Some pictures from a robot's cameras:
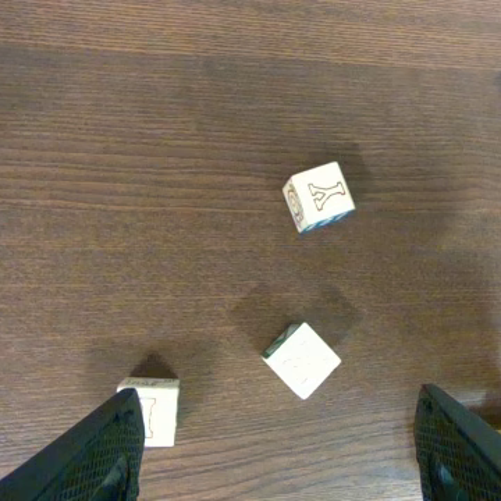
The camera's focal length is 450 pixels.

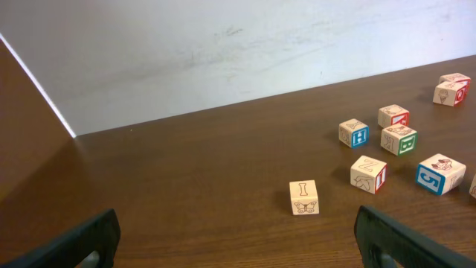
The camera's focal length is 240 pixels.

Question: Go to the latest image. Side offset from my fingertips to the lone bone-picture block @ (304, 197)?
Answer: Right: 3.0 in

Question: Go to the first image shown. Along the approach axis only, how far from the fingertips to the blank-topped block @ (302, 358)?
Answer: 4.9 in

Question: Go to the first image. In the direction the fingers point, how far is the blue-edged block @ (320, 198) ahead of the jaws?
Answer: 7.0 in

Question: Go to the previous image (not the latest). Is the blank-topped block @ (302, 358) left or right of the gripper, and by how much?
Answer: Right: 0.5 in

